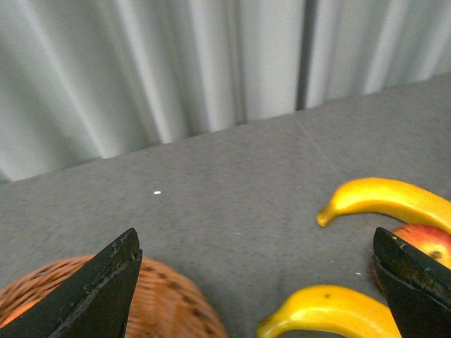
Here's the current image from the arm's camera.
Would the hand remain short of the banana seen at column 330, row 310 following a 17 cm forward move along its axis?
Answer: No
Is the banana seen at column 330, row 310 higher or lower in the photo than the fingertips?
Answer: Lower
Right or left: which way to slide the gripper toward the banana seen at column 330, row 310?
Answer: Right
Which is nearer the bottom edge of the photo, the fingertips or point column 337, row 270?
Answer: Point column 337, row 270
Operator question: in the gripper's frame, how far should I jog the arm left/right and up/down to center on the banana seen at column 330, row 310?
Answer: 8.0 cm right and 14.9 cm down
